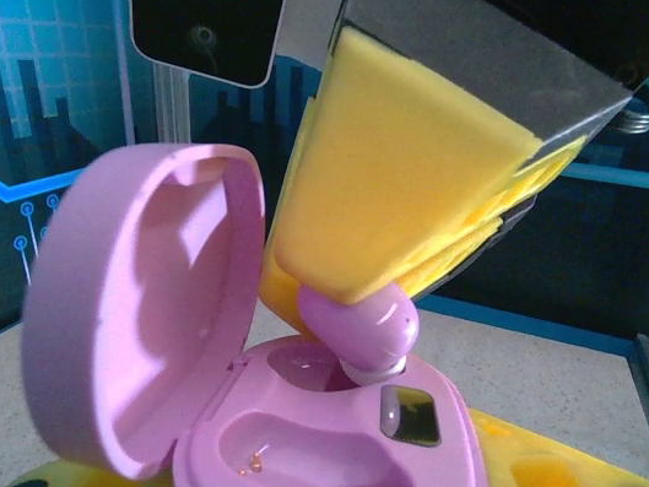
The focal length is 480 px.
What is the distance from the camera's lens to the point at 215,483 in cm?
5.9

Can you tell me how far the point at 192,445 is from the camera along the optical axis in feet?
0.215

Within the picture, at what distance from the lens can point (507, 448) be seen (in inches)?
2.93

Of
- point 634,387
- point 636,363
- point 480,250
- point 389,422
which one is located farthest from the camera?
point 636,363

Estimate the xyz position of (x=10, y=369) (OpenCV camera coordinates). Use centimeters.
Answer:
(-33.3, 13.4, 49.8)

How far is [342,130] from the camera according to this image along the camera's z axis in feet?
0.226

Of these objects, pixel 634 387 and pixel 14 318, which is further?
pixel 14 318

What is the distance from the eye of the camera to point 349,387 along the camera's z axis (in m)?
0.083

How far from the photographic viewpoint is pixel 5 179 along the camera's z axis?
0.560m

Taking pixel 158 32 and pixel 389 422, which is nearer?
pixel 389 422

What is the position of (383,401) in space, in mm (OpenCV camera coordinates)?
(10, 26, 77)

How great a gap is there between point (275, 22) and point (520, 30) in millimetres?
76

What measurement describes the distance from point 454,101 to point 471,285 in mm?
665

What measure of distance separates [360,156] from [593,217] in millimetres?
635

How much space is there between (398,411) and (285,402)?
1.8 centimetres

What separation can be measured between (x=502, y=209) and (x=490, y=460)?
0.046m

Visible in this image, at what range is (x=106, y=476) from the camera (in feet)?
0.231

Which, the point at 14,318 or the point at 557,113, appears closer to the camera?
the point at 557,113

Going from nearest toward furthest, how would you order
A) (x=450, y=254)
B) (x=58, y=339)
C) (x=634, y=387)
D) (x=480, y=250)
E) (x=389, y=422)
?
(x=58, y=339), (x=389, y=422), (x=450, y=254), (x=480, y=250), (x=634, y=387)

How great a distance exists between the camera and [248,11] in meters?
0.136

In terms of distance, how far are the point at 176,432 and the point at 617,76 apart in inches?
4.28

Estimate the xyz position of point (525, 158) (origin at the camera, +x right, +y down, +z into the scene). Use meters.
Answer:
(0.028, -0.012, 0.067)

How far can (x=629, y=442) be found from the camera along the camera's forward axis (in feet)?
1.473
